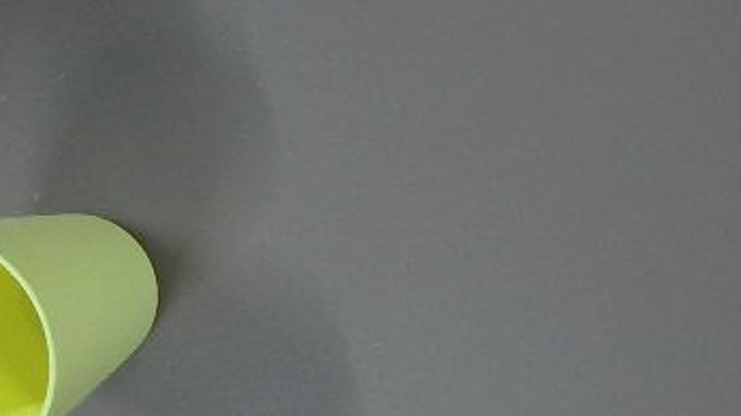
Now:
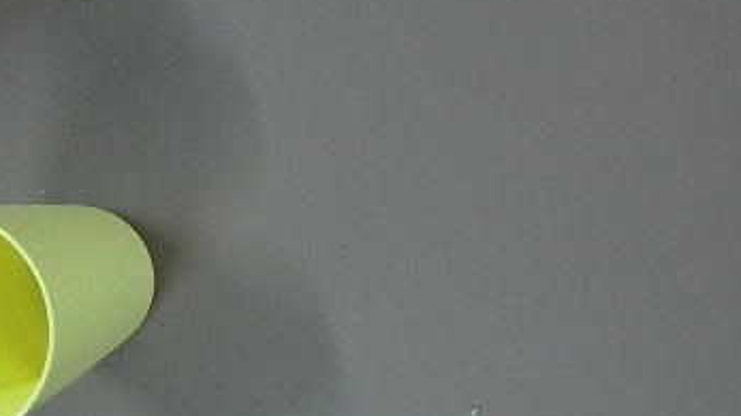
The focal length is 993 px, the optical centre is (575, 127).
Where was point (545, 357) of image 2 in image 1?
[575, 387]
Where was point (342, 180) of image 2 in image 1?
[362, 193]
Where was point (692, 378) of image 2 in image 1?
[731, 413]
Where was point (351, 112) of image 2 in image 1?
[373, 121]
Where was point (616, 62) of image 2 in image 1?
[660, 77]
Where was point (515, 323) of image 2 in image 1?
[544, 350]
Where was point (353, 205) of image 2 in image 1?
[373, 221]
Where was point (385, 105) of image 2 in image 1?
[410, 115]
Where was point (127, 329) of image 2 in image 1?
[128, 349]
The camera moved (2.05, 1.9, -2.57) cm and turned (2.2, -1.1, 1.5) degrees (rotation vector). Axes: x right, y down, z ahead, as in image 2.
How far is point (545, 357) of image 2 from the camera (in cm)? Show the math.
In image 1: (575, 387)
Lens distortion: small
With the camera's turn undone = (575, 387) rotated by (-2.2, 1.1, -1.5) degrees = (602, 428)
Shift in y = 428 - 357 = 71 px
Pixels from centre = 428 - 127 = 301 px
Depth = (focal length · move down - pixels from centre · move ahead) / shift = (993 · 1.9 - 301 · (-2.57)) / 71 = (1886.7 - (-773.57)) / 71 = 2660.27 / 71 = 37.5 cm
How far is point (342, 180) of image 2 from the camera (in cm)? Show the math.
In image 1: (362, 193)
Lens distortion: small
With the camera's turn undone = (362, 193) rotated by (-2.2, 1.1, -1.5) degrees = (383, 236)
Shift in y = 236 - 180 = 56 px
Pixels from centre = 236 - 127 = 109 px
Depth = (focal length · move down - pixels from centre · move ahead) / shift = (993 · 1.9 - 109 · (-2.57)) / 56 = (1886.7 - (-280.13)) / 56 = 2166.83 / 56 = 38.7 cm
